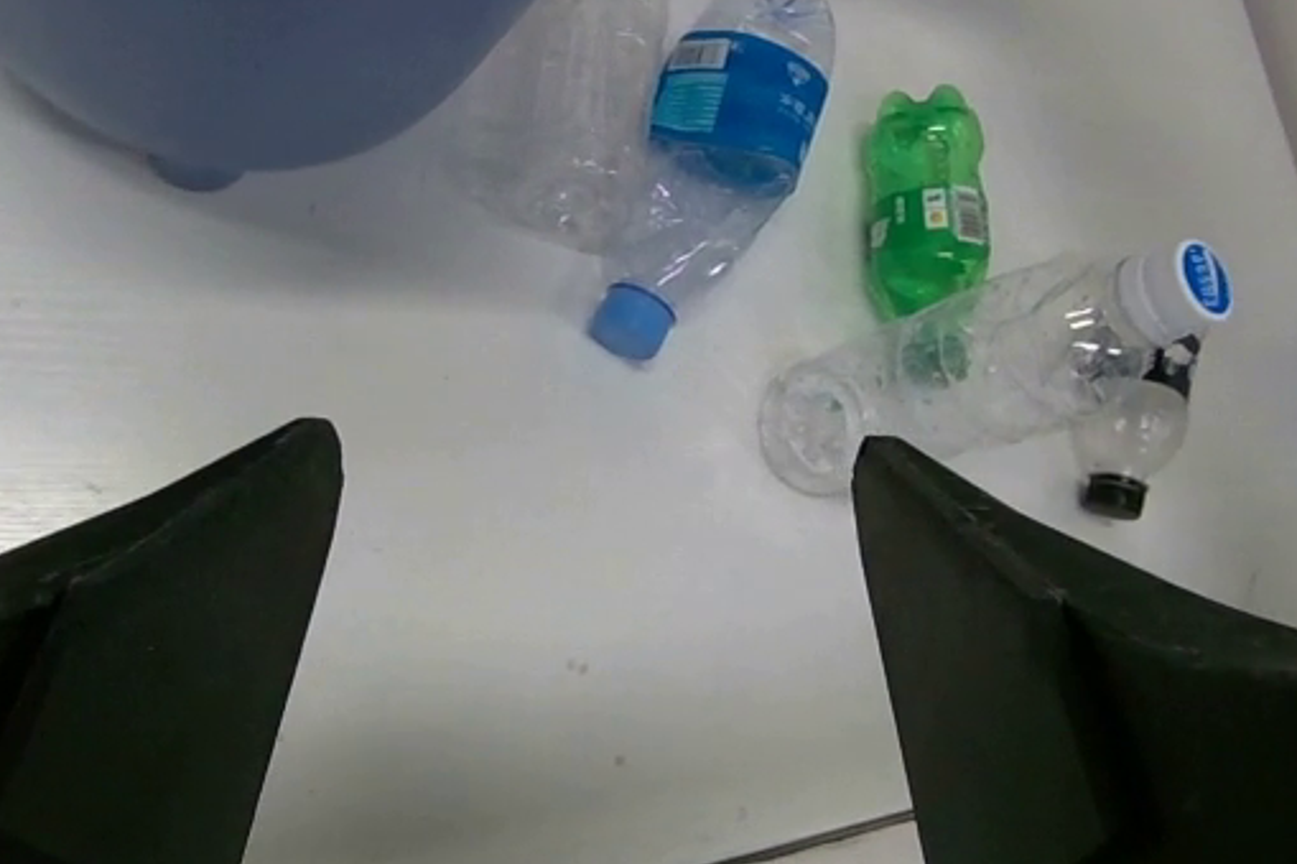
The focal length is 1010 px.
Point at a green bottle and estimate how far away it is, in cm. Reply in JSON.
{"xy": [923, 146], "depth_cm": 52.1}
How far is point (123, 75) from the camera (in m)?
0.291
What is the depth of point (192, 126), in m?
0.319
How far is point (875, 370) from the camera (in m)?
0.453
